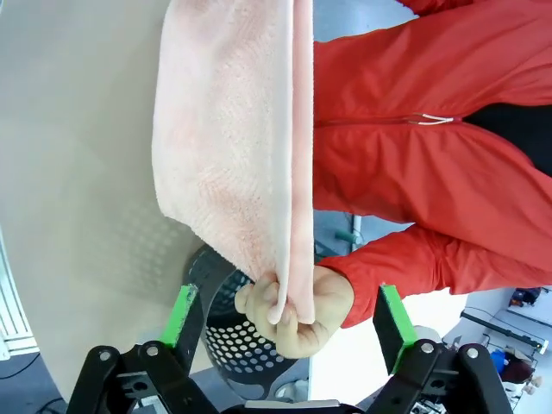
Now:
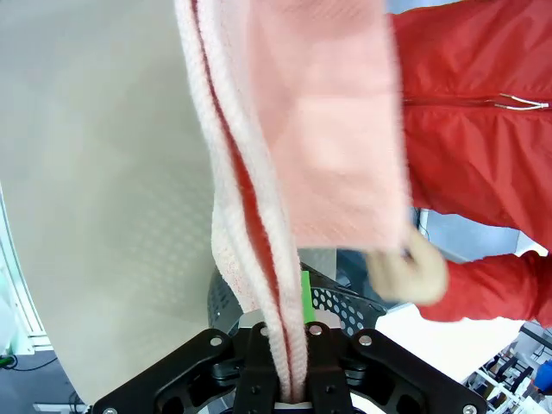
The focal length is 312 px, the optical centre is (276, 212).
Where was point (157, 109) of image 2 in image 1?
[140, 115]
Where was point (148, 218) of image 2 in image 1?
[130, 210]
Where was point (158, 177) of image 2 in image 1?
[139, 173]
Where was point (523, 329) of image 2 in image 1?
[463, 314]
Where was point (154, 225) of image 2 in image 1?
[135, 216]
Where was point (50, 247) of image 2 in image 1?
[38, 239]
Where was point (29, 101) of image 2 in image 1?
[25, 101]
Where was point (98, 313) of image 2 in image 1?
[82, 303]
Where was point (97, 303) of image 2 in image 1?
[80, 292]
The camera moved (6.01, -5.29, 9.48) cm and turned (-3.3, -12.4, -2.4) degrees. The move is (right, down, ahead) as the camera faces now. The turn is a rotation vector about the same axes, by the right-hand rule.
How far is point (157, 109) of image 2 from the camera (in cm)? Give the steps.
In image 1: (140, 115)
Lens distortion: too large to triangulate
Depth ≈ 43.4 cm
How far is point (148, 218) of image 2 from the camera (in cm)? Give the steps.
In image 1: (130, 210)
Lens distortion: too large to triangulate
Depth ≈ 47.2 cm
